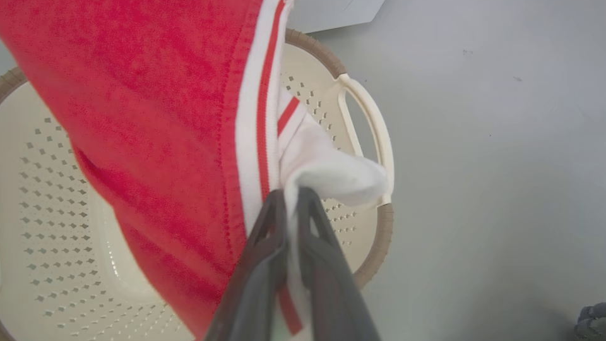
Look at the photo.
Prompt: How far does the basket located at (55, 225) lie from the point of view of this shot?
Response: Looks like 10 in.

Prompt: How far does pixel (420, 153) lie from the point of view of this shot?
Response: Looks like 17 in.

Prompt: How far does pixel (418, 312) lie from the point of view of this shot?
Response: Looks like 15 in.

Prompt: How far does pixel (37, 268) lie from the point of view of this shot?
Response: Looks like 9 in.

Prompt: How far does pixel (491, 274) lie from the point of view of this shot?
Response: Looks like 16 in.

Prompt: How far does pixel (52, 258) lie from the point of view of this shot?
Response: Looks like 9 in.

